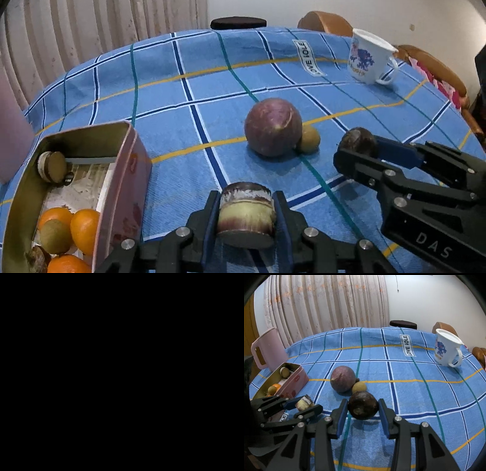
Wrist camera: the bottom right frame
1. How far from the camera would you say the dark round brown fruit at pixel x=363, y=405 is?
10.5 cm
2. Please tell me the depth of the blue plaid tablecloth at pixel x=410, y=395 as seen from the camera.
15.0 cm
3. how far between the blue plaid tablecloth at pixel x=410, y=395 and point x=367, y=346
21.9 cm
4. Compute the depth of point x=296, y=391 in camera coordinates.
18.4 cm
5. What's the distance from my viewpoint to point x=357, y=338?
30.8 cm
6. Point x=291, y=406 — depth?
12.1 cm
